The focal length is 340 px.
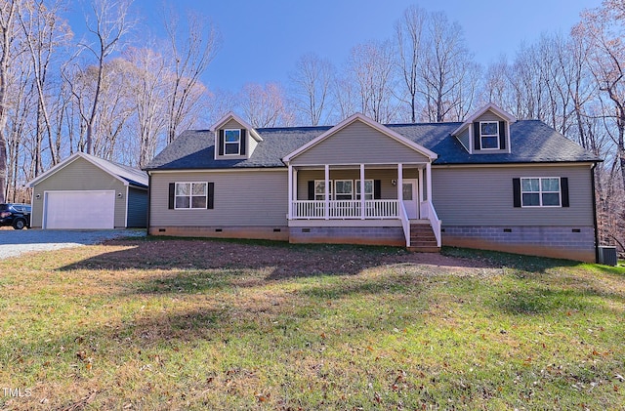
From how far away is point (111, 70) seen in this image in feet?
89.8

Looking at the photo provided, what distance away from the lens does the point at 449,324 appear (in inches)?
200

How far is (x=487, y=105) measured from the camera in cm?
1408

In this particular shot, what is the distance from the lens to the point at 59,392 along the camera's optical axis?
3010mm

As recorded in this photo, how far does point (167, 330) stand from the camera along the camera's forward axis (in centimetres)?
446

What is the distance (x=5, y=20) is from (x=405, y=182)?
25874mm

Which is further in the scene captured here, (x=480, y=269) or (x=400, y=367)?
(x=480, y=269)

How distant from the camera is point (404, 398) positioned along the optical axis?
309 cm

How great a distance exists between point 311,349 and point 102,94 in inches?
1257

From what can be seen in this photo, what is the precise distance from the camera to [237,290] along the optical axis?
21.4ft

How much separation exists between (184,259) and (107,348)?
5.93m

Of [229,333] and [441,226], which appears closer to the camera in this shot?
[229,333]

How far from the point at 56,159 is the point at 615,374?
36.6m

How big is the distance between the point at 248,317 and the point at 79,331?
2.15 metres

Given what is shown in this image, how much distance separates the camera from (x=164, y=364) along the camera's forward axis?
359 centimetres

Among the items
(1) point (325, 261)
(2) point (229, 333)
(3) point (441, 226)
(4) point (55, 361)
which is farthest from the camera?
(3) point (441, 226)

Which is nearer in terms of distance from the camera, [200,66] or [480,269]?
[480,269]

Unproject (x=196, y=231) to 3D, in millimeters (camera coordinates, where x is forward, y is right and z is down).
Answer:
(15062, -5148, 1173)

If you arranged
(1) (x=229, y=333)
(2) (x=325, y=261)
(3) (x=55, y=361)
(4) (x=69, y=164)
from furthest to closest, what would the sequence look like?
(4) (x=69, y=164)
(2) (x=325, y=261)
(1) (x=229, y=333)
(3) (x=55, y=361)

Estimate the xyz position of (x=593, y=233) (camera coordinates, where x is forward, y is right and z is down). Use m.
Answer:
(13.21, 10.95, 1.10)

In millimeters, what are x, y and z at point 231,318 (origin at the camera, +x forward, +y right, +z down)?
(4980, -1185, 1666)

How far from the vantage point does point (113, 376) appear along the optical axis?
3.32 meters

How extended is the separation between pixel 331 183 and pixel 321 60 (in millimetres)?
17934
